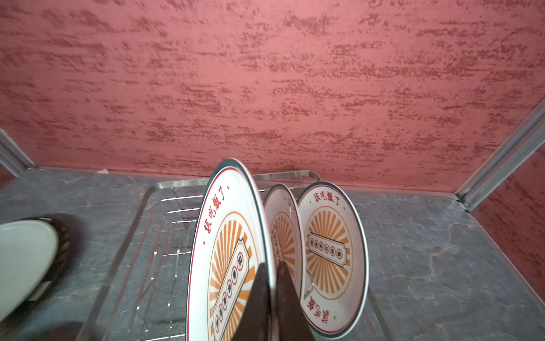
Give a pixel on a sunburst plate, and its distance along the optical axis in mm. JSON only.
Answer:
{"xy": [224, 251], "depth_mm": 166}

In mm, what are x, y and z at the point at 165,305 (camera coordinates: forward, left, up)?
(303, 164, -207)

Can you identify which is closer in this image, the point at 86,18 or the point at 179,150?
the point at 86,18

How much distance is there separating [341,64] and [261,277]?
346 mm

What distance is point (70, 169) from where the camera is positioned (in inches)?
20.48

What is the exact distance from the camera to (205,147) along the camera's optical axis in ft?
1.525

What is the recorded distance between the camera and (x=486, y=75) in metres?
0.329

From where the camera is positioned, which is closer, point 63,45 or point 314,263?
point 314,263

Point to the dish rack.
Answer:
(165, 189)

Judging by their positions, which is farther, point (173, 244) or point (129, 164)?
point (129, 164)

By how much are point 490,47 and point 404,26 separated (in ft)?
0.489

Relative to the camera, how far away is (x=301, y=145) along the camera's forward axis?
0.439 m

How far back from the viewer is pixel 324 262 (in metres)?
0.268

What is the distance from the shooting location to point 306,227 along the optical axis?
0.326 metres

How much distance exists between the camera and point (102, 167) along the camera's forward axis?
0.538 m

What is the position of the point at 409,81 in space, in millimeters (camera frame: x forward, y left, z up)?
(341, -250, 141)

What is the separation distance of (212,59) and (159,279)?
36.9 centimetres

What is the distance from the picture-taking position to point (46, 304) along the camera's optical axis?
0.991 ft

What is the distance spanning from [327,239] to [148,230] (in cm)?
35.8
